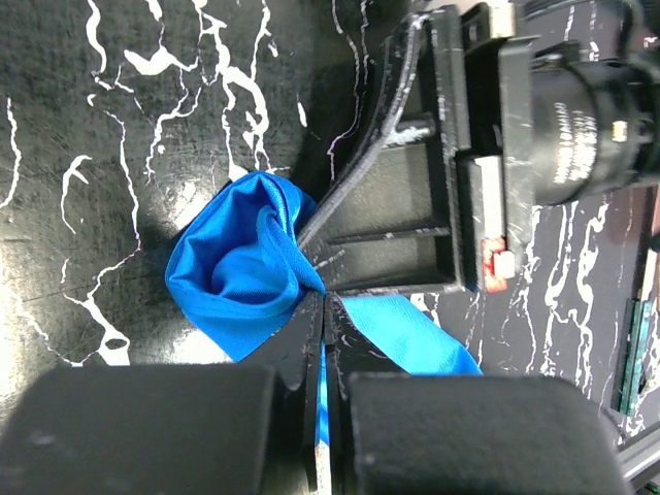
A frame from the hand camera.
<question>Estimate the real-world distance between the spot at pixel (562, 353) and the spot at pixel (574, 70). I need it in millimetres. Digits only.</question>
<answer>241</answer>
<question>Am I right that the spot at pixel (562, 353) is closer to the camera than the spot at pixel (574, 70), or not?</question>
<answer>no</answer>
<question>closer one? the spot at pixel (572, 333) / the spot at pixel (474, 77)</question>
<answer>spot at pixel (474, 77)</answer>
<question>What's the distance to the spot at pixel (615, 120) from the camera position? I need it in millimetres. Digits only.</question>
<answer>146</answer>
<question>What is the true 3D distance from the spot at pixel (20, 351) to the spot at pixel (474, 77)? I need it in millimetres. Digits only.</question>
<answer>187</answer>
